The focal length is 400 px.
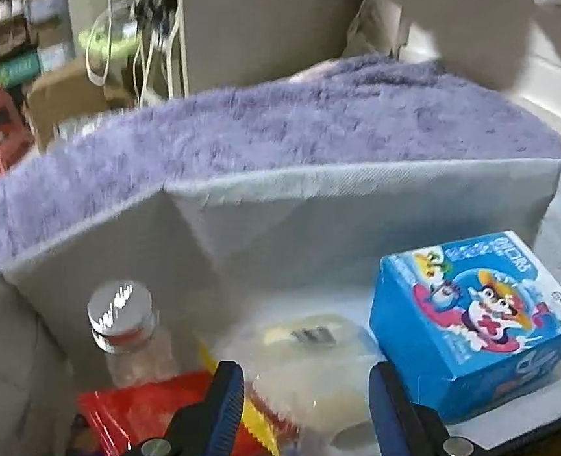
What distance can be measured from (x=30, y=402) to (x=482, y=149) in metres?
0.466

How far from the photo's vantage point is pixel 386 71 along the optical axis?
1.723 ft

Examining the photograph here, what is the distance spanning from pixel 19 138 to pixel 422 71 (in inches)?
48.23

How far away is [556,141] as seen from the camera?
0.433m

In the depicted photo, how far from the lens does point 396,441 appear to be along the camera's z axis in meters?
0.080

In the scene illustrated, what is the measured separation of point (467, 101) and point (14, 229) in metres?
0.553

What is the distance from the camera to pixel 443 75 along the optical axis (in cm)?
55.8

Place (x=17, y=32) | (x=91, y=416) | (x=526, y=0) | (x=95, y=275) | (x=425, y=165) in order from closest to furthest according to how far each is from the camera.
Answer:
1. (x=91, y=416)
2. (x=95, y=275)
3. (x=425, y=165)
4. (x=526, y=0)
5. (x=17, y=32)

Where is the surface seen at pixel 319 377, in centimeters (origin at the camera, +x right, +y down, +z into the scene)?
(1.8, 7.0, 17.9)

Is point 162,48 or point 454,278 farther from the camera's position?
point 162,48

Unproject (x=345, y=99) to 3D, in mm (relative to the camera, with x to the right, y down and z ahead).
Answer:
(76, -156, 462)

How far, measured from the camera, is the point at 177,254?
20.8 centimetres

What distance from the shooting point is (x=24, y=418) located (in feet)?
0.451

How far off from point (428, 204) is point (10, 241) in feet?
1.081

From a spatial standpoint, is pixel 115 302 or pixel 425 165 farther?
pixel 425 165

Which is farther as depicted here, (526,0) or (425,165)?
(526,0)

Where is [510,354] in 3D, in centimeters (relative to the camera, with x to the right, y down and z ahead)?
(10.7, 5.7, 15.7)

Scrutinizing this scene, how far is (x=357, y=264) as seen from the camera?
9.16 inches

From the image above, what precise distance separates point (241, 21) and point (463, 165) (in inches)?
18.93

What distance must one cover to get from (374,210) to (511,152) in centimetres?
30.3

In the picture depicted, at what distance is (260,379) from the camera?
0.585 feet

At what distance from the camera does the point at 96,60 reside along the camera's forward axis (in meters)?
0.786

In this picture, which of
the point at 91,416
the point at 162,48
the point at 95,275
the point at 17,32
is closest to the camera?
the point at 91,416
